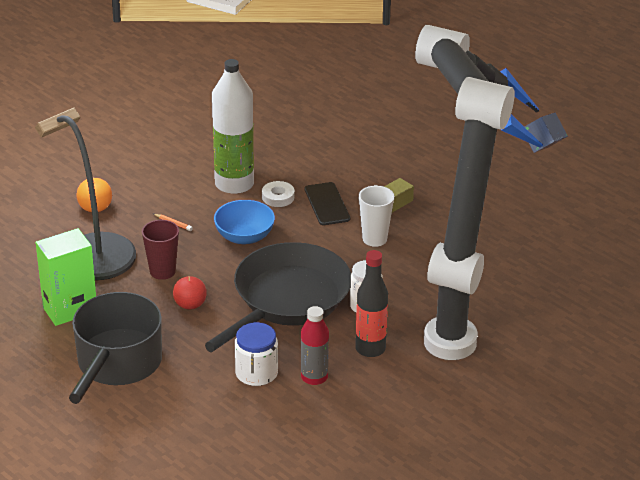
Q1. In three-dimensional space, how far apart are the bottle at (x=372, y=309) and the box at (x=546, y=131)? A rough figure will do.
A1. The straight-line distance between the bottle at (x=372, y=309) and the box at (x=546, y=131) is 0.6 m.

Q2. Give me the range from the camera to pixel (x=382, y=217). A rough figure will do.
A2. In camera coordinates, pixel (x=382, y=217) has a depth of 3.5 m.

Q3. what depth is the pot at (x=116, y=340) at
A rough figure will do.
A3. The pot at (x=116, y=340) has a depth from the camera of 3.3 m.

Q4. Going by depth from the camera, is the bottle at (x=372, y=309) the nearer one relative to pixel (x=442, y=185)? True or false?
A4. True

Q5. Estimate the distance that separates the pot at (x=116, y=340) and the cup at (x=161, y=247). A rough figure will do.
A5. A straight line from the pot at (x=116, y=340) to the cup at (x=161, y=247) would be 0.2 m long.

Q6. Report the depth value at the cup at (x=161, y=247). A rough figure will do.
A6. Looking through the camera, the cup at (x=161, y=247) is about 3.4 m away.

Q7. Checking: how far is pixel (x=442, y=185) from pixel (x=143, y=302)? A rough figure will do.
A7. The estimated distance from pixel (x=143, y=302) to pixel (x=442, y=185) is 0.8 m.

